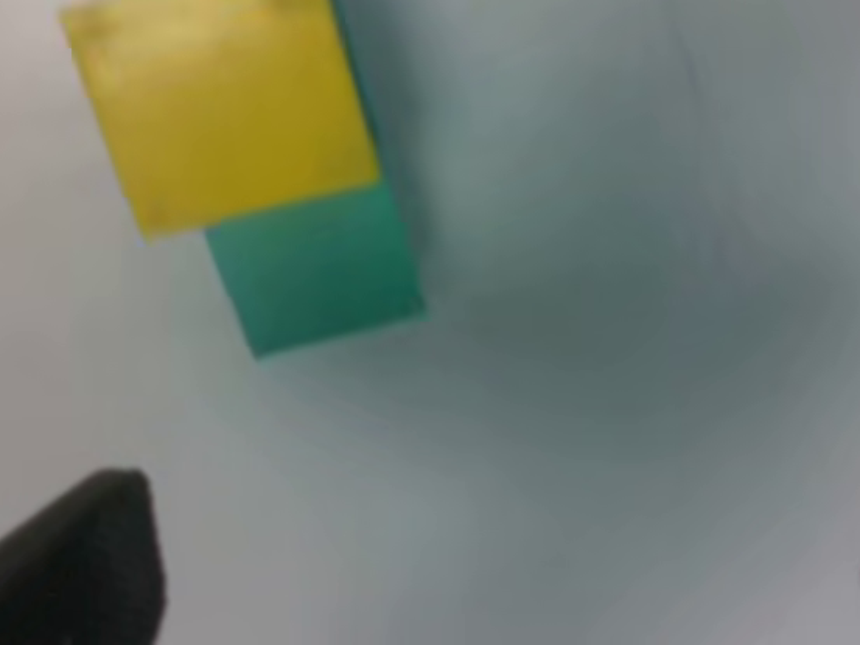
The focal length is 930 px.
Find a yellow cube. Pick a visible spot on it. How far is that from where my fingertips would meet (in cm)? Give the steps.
Where the fingertips would meet: pixel (502, 518), depth ≈ 12.0 cm
Yellow cube: pixel (223, 86), depth ≈ 17.4 cm
Forward = object depth − fingertip depth = 17.4 − 12.0 = 5.4 cm
Right of the fingertips ≈ -5.0 cm
Down from the fingertips ≈ -6.6 cm
Total distance = √(forward² + right² + down²) = √(5.4² + (-5.0)² + (-6.6)²) = 9.9 cm
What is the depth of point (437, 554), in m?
0.256
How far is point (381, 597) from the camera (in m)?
0.256
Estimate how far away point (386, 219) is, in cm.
20.0
